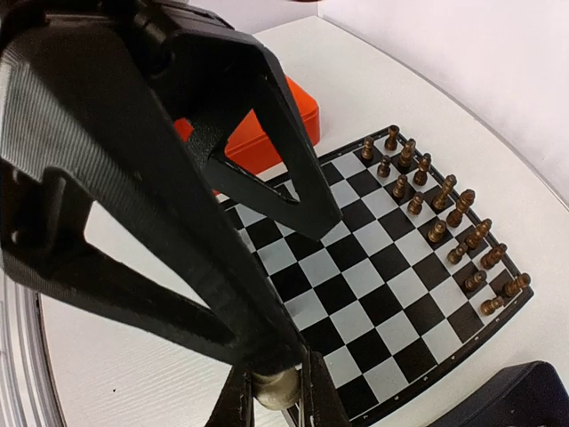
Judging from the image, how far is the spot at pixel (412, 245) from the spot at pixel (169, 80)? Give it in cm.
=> 28.2 centimetres.
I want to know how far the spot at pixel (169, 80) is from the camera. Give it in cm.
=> 8.1 centimetres.
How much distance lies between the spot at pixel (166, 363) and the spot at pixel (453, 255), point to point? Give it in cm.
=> 31.2 centimetres.
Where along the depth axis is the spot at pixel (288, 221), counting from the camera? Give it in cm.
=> 13.0 centimetres.
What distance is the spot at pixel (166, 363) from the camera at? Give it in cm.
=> 27.6 centimetres.
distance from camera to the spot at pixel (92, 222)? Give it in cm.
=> 38.6 centimetres.
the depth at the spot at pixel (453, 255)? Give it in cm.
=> 27.1 centimetres.
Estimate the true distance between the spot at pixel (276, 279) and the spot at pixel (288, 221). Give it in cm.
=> 17.7 centimetres.
